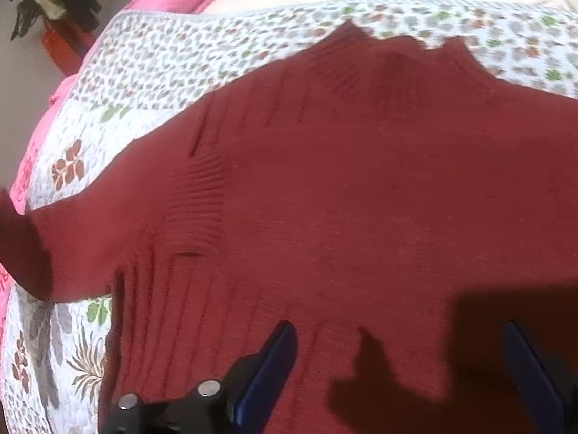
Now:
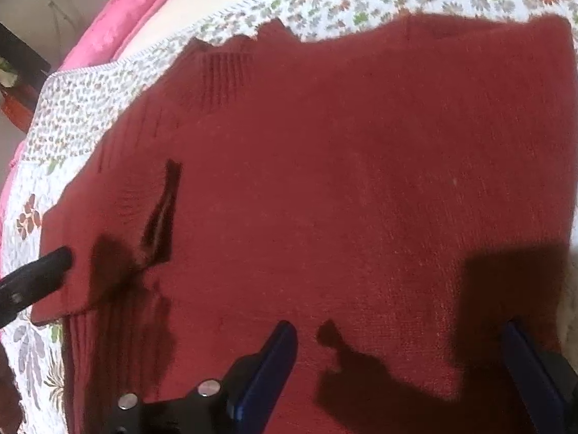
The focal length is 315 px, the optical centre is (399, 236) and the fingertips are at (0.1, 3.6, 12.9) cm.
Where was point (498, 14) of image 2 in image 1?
out of view
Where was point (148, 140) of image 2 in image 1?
[289, 122]
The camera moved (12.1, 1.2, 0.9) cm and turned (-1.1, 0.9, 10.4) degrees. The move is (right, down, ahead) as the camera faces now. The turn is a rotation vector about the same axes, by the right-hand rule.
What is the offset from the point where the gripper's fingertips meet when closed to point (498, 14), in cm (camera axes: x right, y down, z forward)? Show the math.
Match in image 1: out of view, so can't triangulate
Depth by eye: about 15.0 cm
Right of the camera: about 6.1 cm
Down from the camera: about -13.5 cm
From the fingertips = (right, down, depth) - fingertips = (6.1, -13.5, 15.0) - (0.1, 3.6, 12.9) = (6.0, -17.1, 2.1) cm
If I closed now, would that point be between the fingertips? no
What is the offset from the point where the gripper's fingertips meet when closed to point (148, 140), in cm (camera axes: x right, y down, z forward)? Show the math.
Match in image 1: (289, 122)
Lens distortion: too large to triangulate
Depth by eye: about 20.0 cm
Right of the camera: about -22.0 cm
Down from the camera: about -8.4 cm
From the fingertips = (right, down, depth) - fingertips = (-22.0, -8.4, 20.0) - (0.1, 3.6, 12.9) = (-22.1, -12.0, 7.1) cm
If I closed now, would that point be between the fingertips? no
